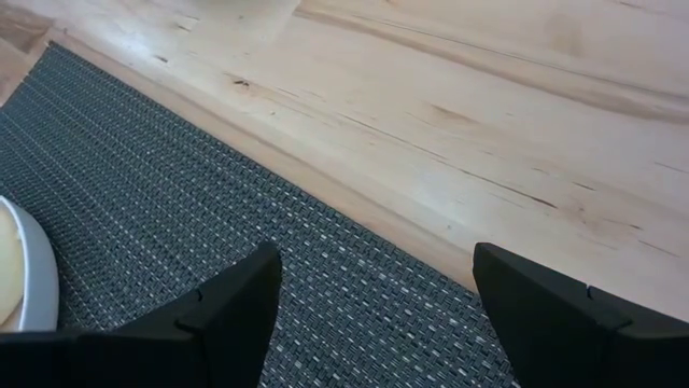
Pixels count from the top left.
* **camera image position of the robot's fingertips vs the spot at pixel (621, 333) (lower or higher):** Higher.
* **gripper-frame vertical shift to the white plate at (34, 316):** Down: 0.06 metres.
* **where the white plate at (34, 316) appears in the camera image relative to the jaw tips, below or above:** Below.
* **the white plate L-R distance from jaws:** Left: 0.16 metres.
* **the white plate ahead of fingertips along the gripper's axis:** 0.04 metres.
